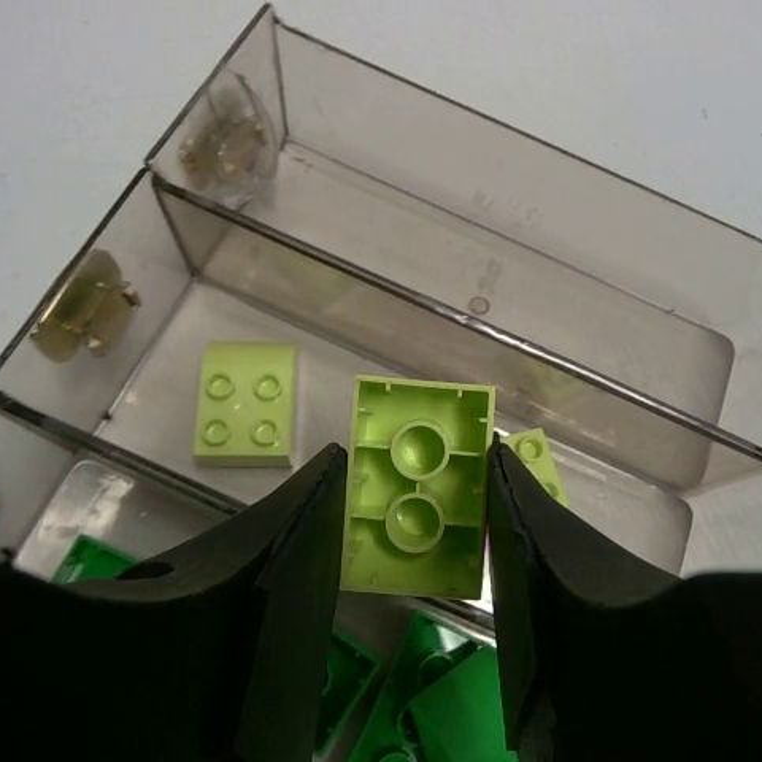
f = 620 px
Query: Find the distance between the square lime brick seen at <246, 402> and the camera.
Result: 21.3 cm
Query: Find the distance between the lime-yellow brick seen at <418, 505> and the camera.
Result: 14.0 cm
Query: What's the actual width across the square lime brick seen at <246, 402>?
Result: 3.3 cm
